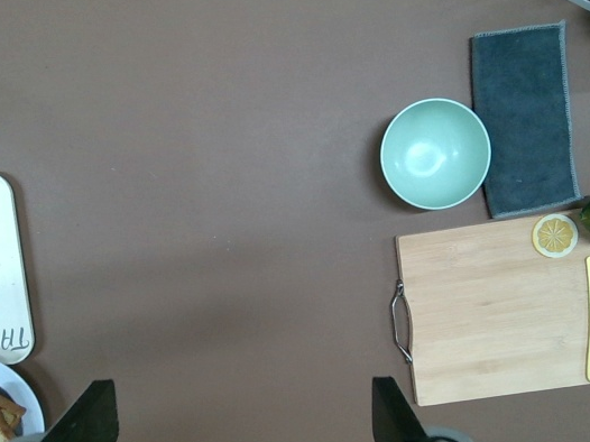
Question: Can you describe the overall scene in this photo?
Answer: A brownish-grey tabletop is seen from above, with kitchen items placed around its edges and dark gripper fingers at the bottom. On the right are a pale green bowl, a dark blue-grey cloth and a wooden board with a citrus slice, while a white object with dark lettering and part of a plate holding food show at the left. The middle of the table is mostly empty.

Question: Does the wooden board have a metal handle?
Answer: Yes, it does.

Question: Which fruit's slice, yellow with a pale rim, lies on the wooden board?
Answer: Lemon

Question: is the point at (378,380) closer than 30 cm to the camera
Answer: yes

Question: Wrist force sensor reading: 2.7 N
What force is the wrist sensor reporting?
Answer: 2.7 N

